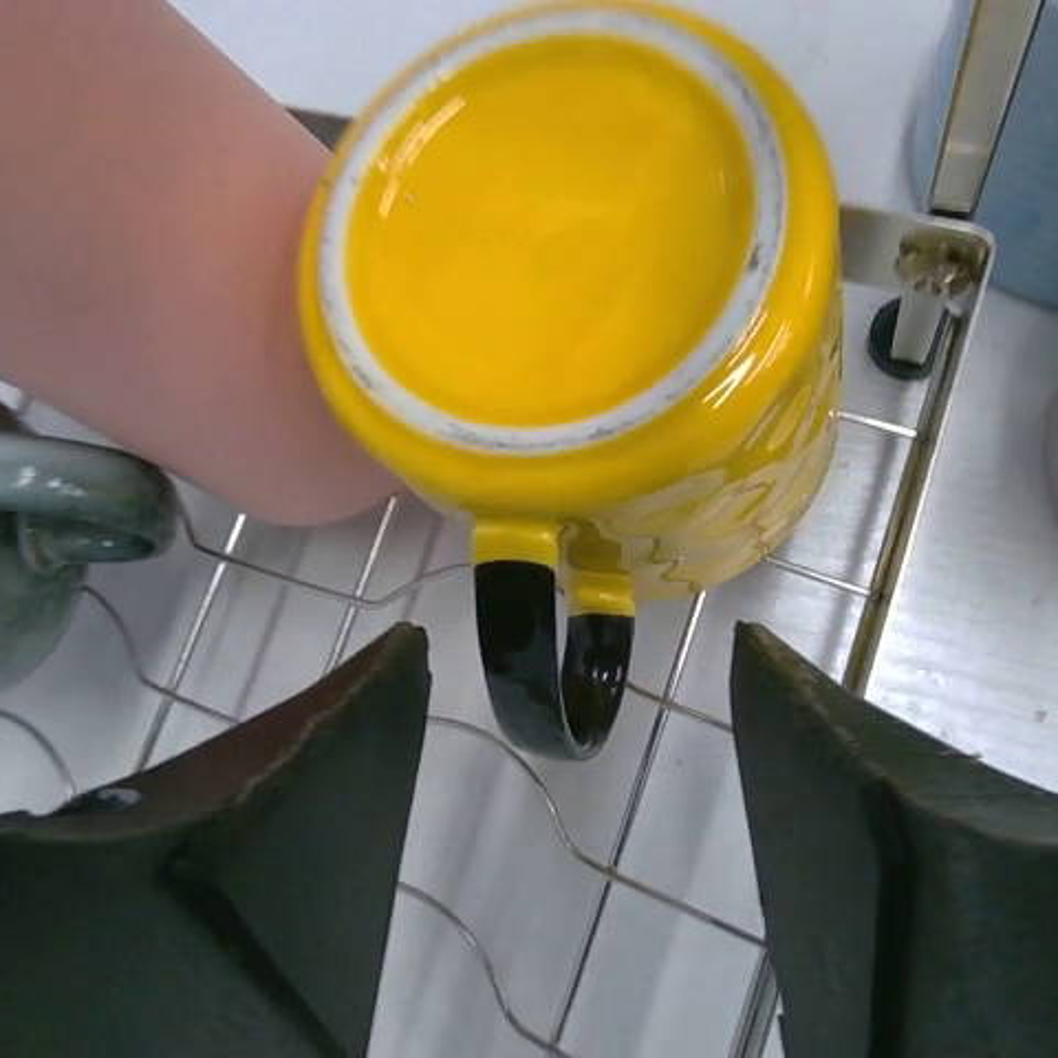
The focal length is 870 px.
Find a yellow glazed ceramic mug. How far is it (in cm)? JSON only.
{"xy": [574, 270], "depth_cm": 12.0}
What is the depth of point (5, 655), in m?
0.205
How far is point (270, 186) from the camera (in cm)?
14.8
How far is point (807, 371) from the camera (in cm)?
12.2
